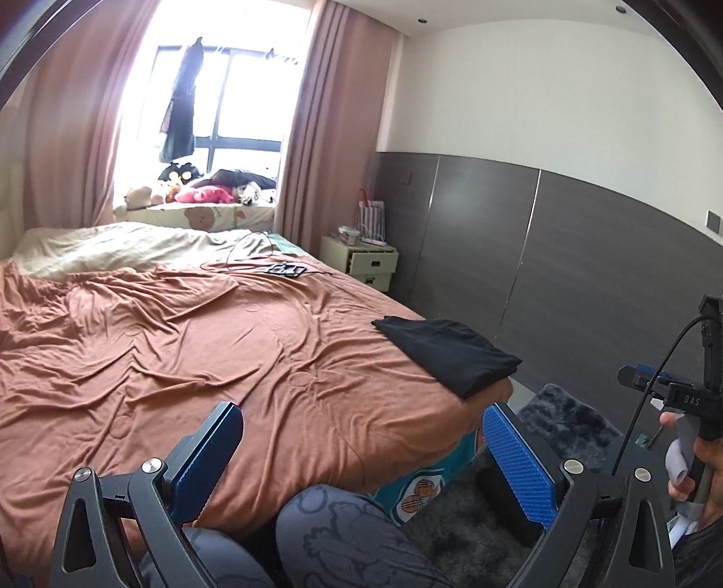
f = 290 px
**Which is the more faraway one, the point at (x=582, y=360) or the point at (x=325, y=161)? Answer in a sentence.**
It's the point at (x=325, y=161).

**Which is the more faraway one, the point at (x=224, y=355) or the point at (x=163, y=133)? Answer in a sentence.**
It's the point at (x=163, y=133).

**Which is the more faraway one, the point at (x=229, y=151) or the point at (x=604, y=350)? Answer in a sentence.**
It's the point at (x=229, y=151).

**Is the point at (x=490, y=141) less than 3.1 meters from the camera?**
Yep

